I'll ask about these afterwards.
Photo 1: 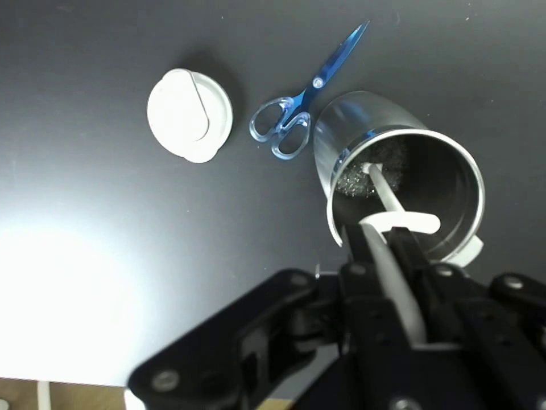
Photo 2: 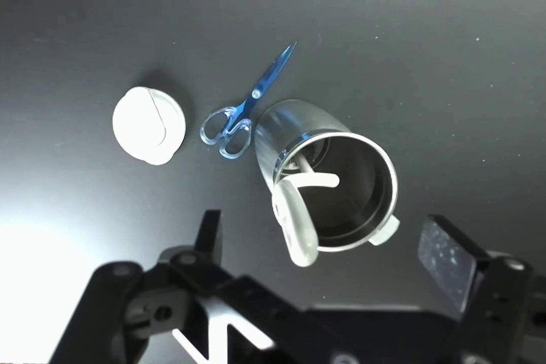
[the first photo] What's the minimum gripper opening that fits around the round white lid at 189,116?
8.8cm
